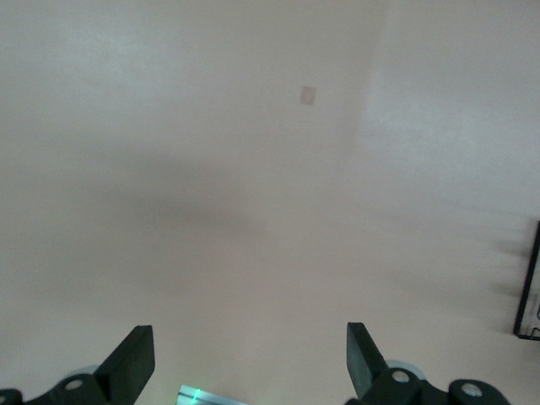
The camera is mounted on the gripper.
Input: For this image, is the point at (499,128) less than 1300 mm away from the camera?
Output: Yes
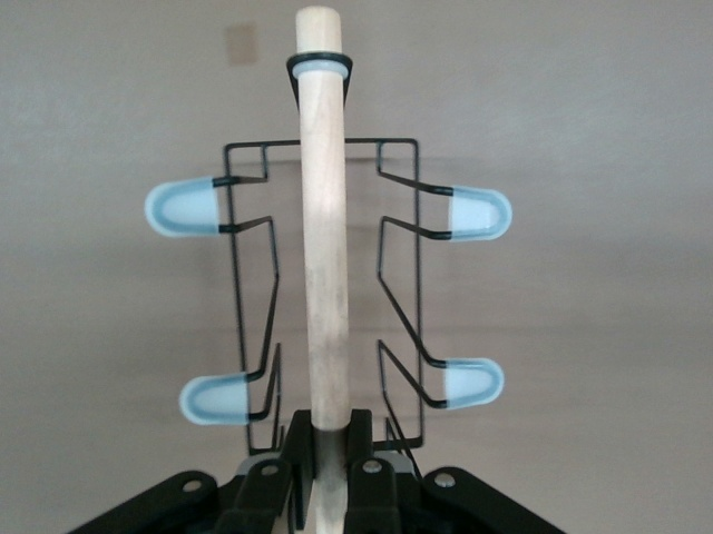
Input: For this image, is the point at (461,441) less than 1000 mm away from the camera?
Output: Yes
